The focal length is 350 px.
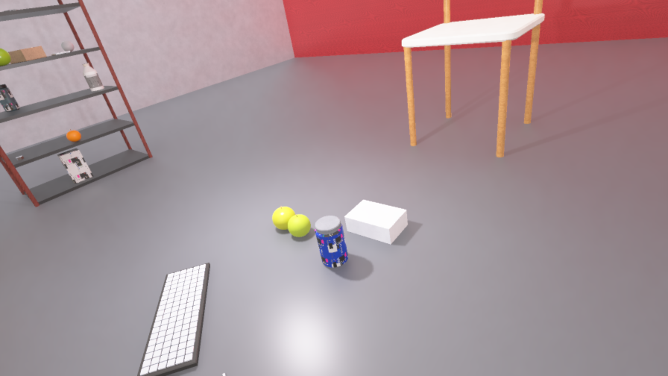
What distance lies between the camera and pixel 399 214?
41.88 inches

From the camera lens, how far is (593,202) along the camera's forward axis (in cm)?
104.9

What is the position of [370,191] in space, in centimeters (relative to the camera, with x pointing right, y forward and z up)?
(13.9, 132.8, -1.3)

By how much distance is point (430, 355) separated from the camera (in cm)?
71.2

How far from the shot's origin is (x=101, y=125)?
2097 millimetres

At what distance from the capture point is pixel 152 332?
87.0 cm

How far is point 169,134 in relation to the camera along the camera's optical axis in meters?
2.510

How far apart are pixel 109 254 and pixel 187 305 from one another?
1.701 ft

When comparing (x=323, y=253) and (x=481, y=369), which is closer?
(x=481, y=369)

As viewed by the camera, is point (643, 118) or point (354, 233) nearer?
point (354, 233)

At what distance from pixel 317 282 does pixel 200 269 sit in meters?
0.371

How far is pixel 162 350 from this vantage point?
82.0cm

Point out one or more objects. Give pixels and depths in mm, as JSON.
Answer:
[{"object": "box", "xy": [376, 221], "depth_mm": 1054}, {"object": "keyboard", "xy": [177, 323], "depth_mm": 882}, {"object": "jar", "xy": [331, 241], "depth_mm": 940}]

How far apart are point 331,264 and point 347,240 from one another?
130 mm

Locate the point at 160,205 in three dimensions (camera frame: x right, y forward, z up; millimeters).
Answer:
(-749, 1527, -76)

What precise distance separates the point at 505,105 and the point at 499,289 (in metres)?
0.748

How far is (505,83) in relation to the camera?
4.111 feet

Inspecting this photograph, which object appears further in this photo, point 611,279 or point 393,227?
point 393,227
